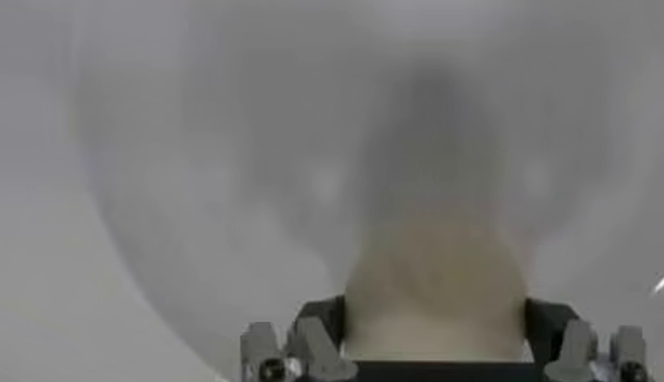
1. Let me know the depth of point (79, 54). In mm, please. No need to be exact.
roughly 263 millimeters
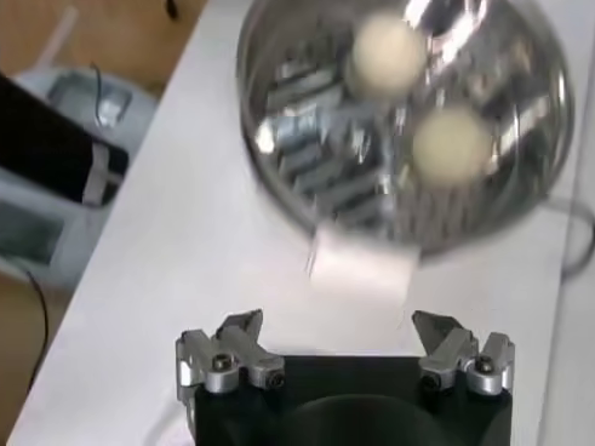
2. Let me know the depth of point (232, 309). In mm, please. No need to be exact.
roughly 488 millimeters
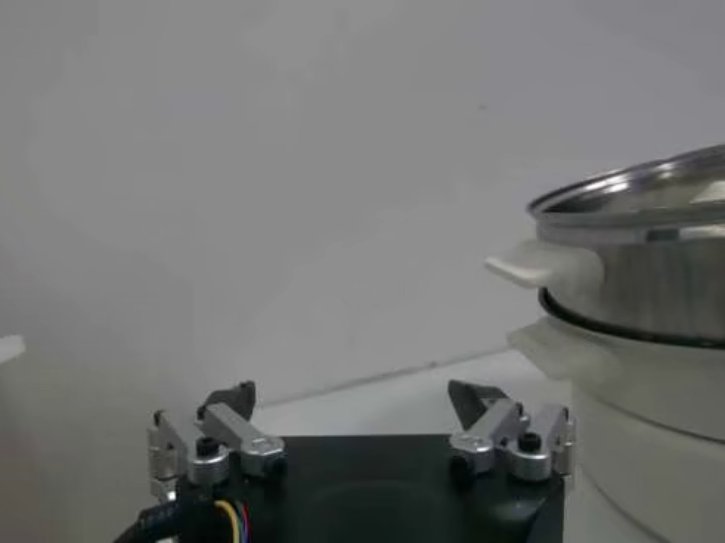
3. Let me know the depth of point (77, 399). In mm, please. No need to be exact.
roughly 674 millimeters
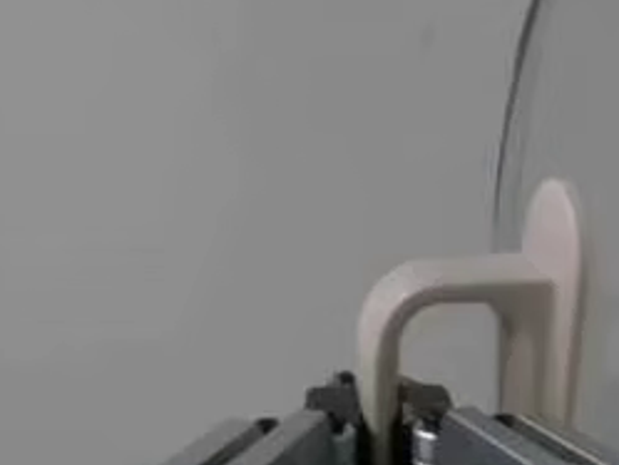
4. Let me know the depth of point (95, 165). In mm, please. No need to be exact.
roughly 577 millimeters
